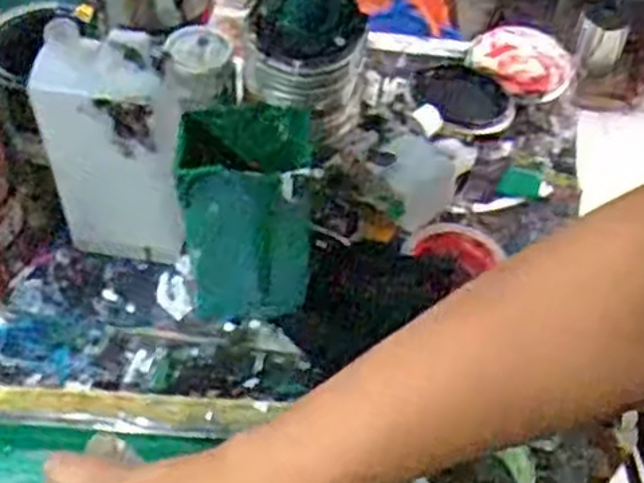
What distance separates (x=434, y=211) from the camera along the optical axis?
32.40 inches

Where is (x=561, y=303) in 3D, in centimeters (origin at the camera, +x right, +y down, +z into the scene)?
(10.3, 2.7, 39.3)

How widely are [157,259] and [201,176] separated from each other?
0.561 ft

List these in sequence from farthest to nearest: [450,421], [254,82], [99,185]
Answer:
[254,82], [99,185], [450,421]

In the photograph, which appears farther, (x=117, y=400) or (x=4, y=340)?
(x=4, y=340)

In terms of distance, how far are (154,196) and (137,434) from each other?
8.06 inches

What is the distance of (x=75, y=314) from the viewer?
751mm

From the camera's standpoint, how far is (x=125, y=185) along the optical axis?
70.1 cm

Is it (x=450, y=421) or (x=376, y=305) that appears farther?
(x=376, y=305)

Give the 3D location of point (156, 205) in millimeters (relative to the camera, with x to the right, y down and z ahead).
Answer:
(-133, -29, 717)

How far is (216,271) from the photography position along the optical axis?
0.69m

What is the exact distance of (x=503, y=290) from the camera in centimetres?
40.0

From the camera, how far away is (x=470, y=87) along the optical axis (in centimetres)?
91.8

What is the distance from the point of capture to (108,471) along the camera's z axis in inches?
17.34

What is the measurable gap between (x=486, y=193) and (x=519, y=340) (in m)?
0.45

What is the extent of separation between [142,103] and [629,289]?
1.236 feet

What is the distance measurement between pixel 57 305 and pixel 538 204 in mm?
444

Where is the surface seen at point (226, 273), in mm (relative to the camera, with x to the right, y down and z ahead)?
(-75, 24, 694)

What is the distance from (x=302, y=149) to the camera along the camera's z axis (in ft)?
2.21

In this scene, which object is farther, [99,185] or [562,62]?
[562,62]

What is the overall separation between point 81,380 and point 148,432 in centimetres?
16.4

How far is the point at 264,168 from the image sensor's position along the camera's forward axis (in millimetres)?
634

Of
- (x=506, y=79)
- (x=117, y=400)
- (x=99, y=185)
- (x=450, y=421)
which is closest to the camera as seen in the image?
(x=450, y=421)
